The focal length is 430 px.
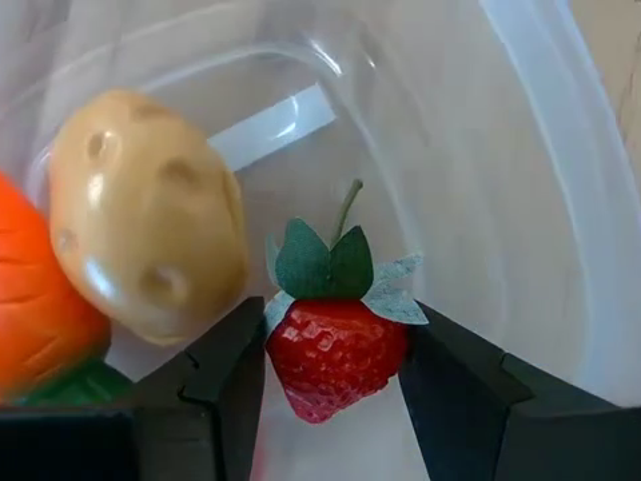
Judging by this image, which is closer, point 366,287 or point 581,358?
point 366,287

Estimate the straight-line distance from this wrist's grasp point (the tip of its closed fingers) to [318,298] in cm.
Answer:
1.9

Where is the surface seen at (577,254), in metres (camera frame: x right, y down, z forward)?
(0.083, 0.005, 0.143)

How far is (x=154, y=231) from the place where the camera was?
0.284ft

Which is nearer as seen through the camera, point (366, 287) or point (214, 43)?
point (366, 287)

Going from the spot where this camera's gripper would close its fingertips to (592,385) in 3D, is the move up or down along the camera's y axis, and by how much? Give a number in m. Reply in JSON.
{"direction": "down", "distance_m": 0.027}

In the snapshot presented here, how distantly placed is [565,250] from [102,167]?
136 millimetres

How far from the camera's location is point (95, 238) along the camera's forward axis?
0.085 metres

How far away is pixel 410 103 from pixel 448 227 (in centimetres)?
4.0

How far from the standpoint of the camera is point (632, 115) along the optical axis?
0.144m

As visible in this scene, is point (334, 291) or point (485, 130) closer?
point (334, 291)

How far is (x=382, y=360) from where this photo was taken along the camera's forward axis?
8.9cm

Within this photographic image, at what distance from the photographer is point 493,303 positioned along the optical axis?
0.461ft

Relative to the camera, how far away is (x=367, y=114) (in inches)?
5.27

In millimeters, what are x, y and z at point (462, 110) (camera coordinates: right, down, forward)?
(44, -41, 137)

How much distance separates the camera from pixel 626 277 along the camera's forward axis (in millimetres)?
145

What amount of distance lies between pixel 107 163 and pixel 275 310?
0.046 meters

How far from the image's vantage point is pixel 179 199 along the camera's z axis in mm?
90

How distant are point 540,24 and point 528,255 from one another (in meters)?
0.073

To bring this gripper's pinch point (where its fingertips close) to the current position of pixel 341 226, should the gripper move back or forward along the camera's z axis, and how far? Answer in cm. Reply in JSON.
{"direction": "forward", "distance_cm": 2.0}

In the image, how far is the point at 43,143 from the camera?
0.128m

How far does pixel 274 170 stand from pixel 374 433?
89 mm

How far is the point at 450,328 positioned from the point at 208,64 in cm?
10.3

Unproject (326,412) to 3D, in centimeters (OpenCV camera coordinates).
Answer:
(0.1, 3.8, 9.5)

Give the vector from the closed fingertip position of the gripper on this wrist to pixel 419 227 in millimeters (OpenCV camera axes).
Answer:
(26, -24, 28)
